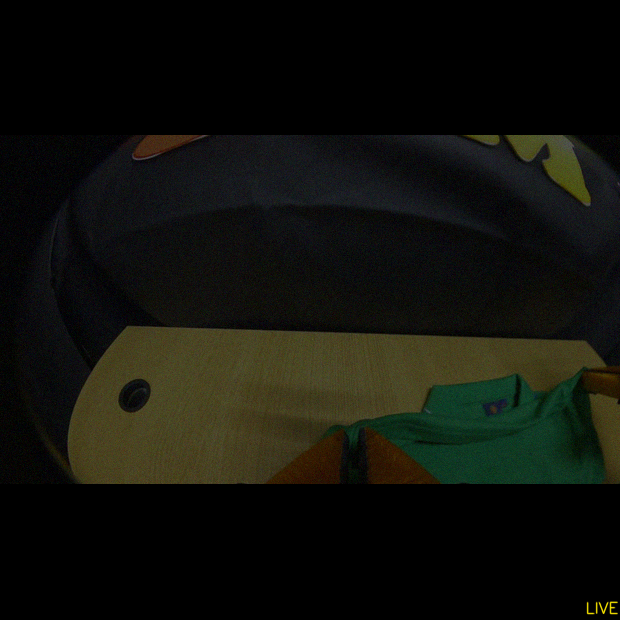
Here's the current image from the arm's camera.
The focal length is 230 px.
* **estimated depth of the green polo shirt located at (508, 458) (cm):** 9.3
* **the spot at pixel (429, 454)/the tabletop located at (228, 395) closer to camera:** spot at pixel (429, 454)
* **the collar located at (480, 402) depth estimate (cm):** 16.3
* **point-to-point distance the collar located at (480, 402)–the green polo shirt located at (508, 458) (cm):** 8.0
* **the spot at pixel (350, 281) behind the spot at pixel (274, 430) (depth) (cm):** 8.9
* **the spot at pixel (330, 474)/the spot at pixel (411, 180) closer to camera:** spot at pixel (330, 474)
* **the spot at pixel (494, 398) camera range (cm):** 16.3
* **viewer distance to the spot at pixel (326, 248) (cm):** 22.7
